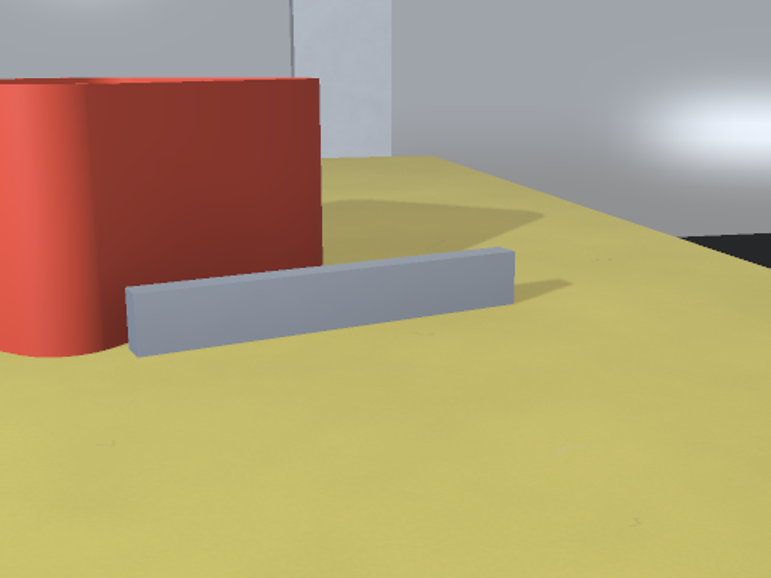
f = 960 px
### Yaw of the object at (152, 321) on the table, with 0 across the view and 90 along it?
28 deg.

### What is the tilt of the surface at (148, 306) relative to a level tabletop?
90 deg.

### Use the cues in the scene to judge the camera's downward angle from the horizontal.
13 deg.

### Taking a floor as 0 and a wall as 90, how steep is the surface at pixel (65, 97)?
90 deg.

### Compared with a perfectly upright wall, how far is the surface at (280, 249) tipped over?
0 deg.

